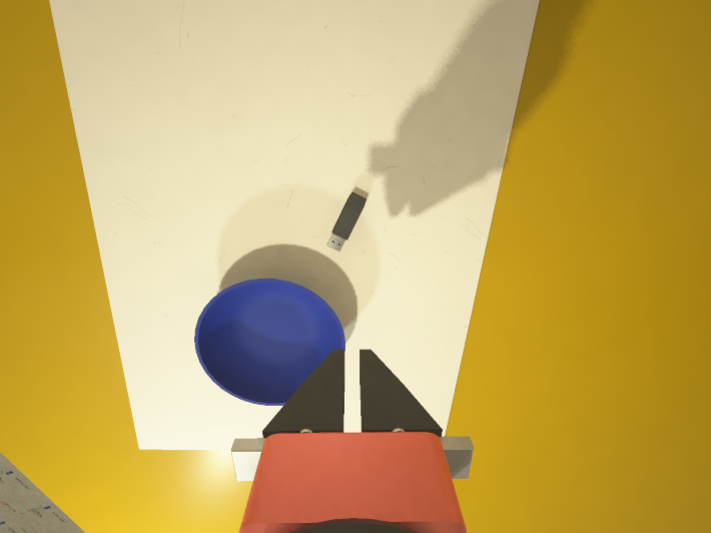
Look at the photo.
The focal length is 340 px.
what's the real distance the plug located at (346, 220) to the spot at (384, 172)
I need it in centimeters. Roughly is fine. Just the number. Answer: 5
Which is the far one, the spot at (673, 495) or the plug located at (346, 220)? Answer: spot at (673, 495)
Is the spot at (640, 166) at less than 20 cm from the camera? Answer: no
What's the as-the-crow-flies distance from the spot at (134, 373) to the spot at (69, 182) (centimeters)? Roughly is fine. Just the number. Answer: 18
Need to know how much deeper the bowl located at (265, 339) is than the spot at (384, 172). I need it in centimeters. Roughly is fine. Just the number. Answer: 4
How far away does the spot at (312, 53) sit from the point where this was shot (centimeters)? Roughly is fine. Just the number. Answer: 23
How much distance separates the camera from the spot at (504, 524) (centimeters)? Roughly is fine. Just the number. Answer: 43
